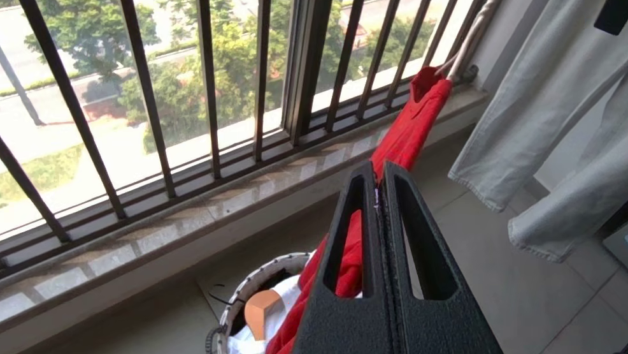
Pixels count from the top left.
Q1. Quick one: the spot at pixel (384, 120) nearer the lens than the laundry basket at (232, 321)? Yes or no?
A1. No.

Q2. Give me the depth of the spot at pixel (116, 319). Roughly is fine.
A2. About 116 centimetres.

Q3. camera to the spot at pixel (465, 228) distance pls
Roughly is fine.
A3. About 150 centimetres.

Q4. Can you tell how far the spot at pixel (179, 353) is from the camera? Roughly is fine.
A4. About 112 centimetres.

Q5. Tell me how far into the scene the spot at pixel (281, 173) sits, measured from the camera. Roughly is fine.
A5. About 125 centimetres.

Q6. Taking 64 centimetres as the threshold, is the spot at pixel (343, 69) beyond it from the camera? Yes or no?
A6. Yes.

